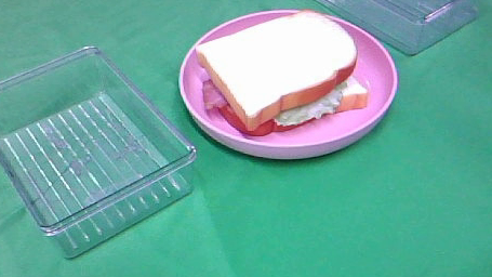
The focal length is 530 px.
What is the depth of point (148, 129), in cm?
50.0
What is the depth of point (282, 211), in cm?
45.1
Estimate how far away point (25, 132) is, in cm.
52.6
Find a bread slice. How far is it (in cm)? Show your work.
Pixel: (278, 65)
Edge pixels: (221, 90), (344, 29)
Apparent size = √((344 - 221)² + (90 - 29)²) = 137 px
Physical size ≈ 13.7 cm
Depth = focal length × physical size / apparent size = 530 × 13.7 / 137 = 53.0 cm
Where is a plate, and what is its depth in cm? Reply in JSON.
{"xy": [328, 133], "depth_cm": 50.1}
